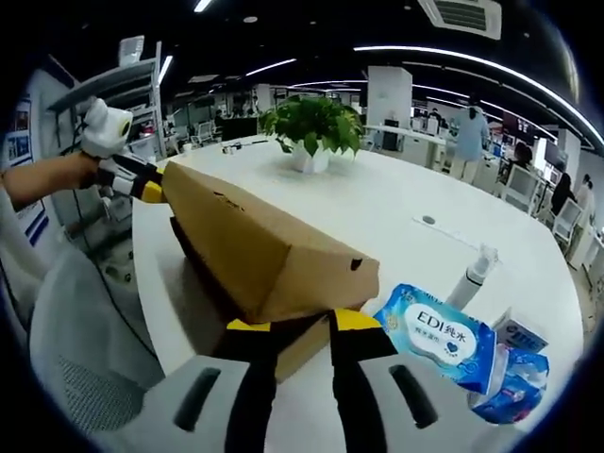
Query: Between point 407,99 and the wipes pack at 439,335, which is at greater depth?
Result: point 407,99
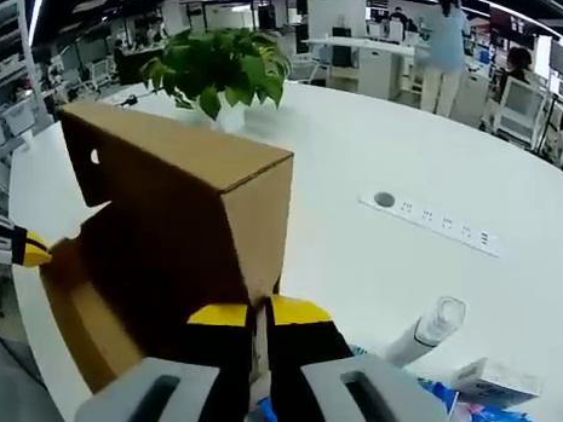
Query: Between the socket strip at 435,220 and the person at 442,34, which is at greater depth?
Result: the person
